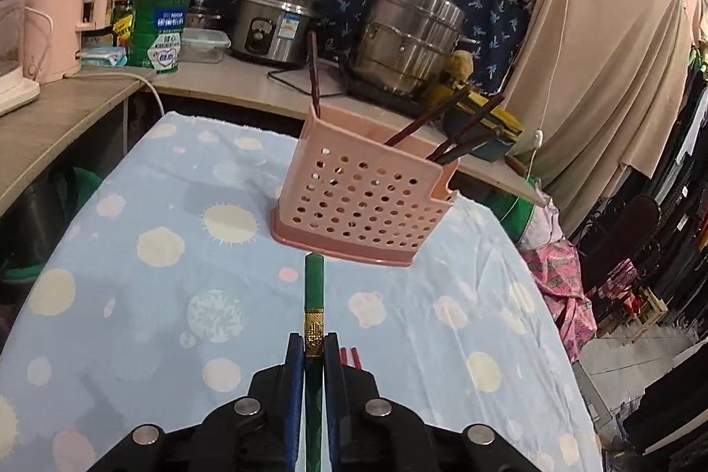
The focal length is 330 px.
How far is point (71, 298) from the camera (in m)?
0.231
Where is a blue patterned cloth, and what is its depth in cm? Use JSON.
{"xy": [166, 293], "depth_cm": 26.9}
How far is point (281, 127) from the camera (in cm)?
65.9
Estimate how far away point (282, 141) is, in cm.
53.4
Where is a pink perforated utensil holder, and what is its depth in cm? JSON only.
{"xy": [358, 198], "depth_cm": 32.6}
